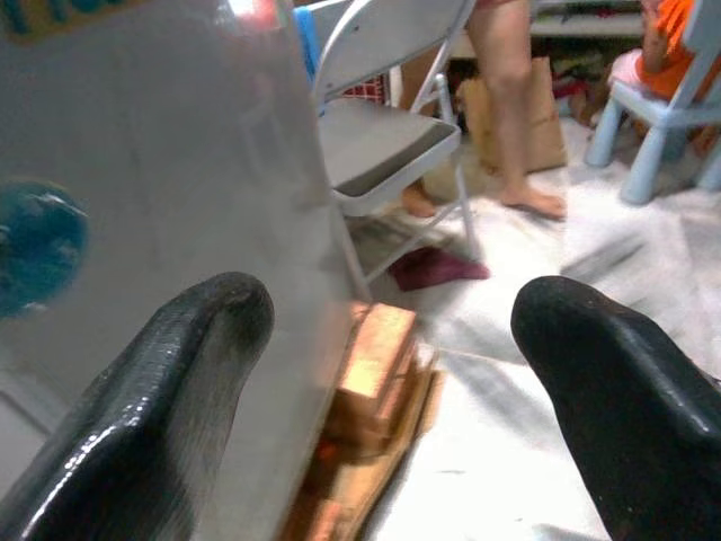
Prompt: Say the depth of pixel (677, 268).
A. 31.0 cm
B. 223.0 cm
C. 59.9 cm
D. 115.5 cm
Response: D. 115.5 cm

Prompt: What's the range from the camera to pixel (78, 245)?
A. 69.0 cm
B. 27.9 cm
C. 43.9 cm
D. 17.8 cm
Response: B. 27.9 cm

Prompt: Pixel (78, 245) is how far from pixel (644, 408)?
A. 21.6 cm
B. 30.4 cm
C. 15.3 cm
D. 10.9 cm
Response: B. 30.4 cm

